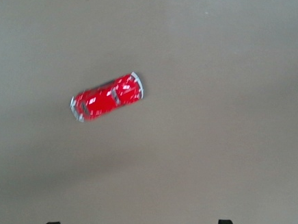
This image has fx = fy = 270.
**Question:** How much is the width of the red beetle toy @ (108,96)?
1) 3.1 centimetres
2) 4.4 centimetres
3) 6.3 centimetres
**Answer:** 2) 4.4 centimetres

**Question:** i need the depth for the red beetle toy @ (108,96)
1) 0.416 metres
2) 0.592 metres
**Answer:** 1) 0.416 metres

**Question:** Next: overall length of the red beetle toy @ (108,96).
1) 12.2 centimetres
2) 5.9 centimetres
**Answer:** 1) 12.2 centimetres

